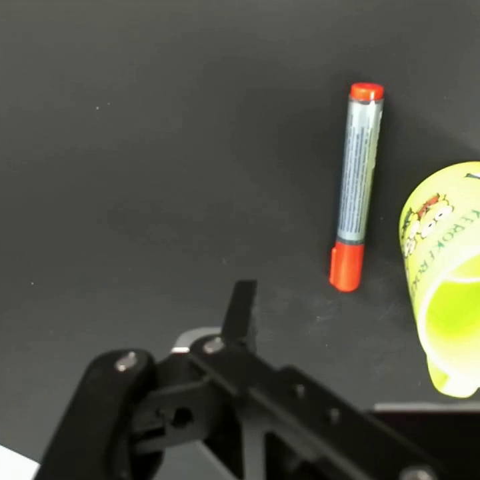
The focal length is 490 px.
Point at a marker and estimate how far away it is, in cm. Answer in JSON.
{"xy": [366, 92], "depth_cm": 25.5}
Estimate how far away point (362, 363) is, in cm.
36.8
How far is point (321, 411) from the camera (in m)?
0.09
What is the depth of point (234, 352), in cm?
11.3
